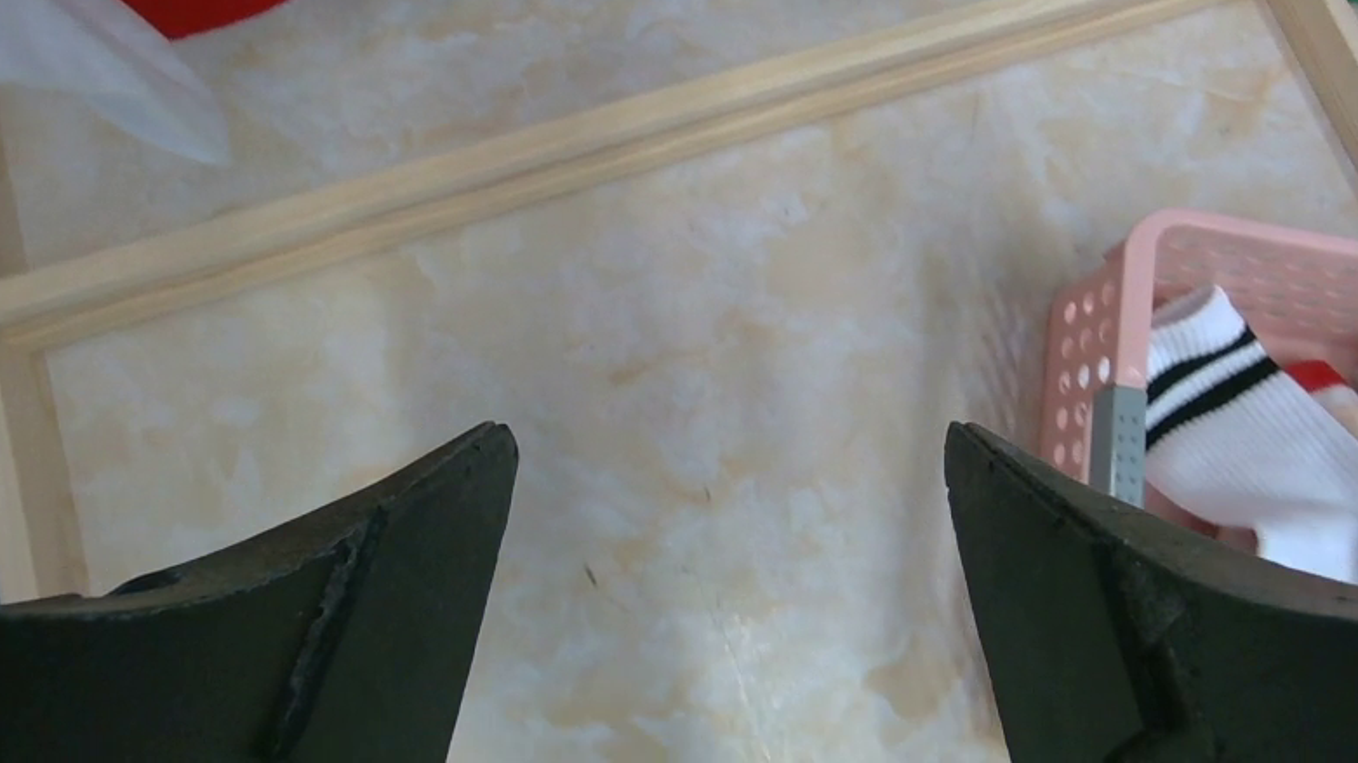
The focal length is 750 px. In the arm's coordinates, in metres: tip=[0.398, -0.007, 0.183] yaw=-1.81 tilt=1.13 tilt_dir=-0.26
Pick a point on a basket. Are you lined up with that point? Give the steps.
Basket: at (1341, 301)
Where the gripper would land, going straight down: (705, 494)
Gap right in the image: about 0.246 m
Gap up in the image: about 0.073 m
Image right, in the arm's axes = (cos(yaw), sin(yaw)) = (cos(-1.81), sin(-1.81)) = (-0.237, -0.972)
Image up, in the arm's axes = (-sin(yaw), cos(yaw)) = (0.972, -0.237)
Move = gap right * image right + gap up * image up = 0.246 * (-0.237, -0.972) + 0.073 * (0.972, -0.237) = (0.013, -0.256) m
Target = tip + move = (0.398, -0.007) + (0.013, -0.256) = (0.411, -0.263) m
Length of the move = sqrt(0.013^2 + (-0.256)^2) = 0.256 m
Lined up (within 0.02 m)? 0.256 >= 0.02, so no
